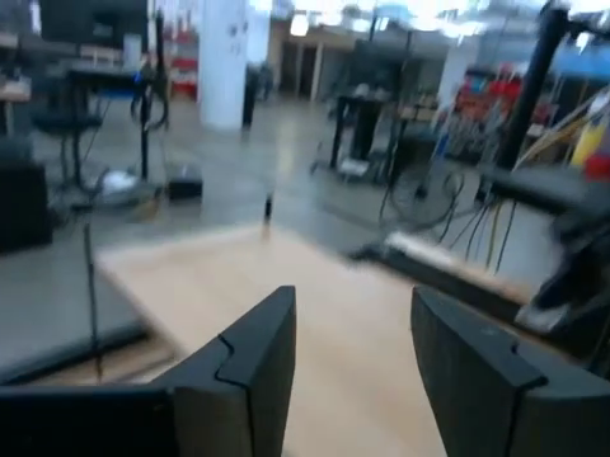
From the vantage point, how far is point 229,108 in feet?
18.126

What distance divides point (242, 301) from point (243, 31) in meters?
5.470

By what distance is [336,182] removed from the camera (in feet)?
13.638

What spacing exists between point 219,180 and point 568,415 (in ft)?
12.612

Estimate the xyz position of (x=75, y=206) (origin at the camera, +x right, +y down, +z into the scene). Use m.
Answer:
(-1.559, -0.151, 2.849)

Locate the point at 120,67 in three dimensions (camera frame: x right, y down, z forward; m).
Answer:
(-1.199, -1.046, 2.714)

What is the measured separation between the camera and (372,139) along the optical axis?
4.240m

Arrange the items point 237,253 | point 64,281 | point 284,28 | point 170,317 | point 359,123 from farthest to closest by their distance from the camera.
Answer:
1. point 284,28
2. point 359,123
3. point 64,281
4. point 237,253
5. point 170,317

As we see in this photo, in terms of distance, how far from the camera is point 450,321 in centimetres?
8.3

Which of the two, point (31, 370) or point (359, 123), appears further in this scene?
point (359, 123)

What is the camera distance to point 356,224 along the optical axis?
125.87 inches

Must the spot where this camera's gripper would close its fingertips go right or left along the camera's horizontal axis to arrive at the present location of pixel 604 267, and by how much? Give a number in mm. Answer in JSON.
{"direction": "right", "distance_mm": 280}

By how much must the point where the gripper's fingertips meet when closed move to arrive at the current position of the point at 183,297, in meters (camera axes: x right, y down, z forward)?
(-0.107, 0.033, 0.210)

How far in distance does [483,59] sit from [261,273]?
515.3 cm

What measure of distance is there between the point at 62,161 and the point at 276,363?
3.464m

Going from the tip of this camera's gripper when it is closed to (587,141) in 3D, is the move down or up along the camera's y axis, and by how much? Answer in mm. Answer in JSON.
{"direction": "up", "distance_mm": 268}

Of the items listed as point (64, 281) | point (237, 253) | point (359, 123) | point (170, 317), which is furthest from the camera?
point (359, 123)

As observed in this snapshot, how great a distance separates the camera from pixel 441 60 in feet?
15.712

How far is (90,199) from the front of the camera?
2.920 meters

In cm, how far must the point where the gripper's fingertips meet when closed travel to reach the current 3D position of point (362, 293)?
26.0

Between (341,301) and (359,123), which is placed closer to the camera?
(341,301)

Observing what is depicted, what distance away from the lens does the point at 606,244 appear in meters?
0.383

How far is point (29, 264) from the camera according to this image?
222.0cm

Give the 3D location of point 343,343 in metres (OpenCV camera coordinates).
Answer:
(0.028, 0.083, 0.294)

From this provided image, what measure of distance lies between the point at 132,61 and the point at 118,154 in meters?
1.326

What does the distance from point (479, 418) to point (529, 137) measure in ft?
3.592

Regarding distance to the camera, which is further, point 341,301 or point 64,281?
point 64,281
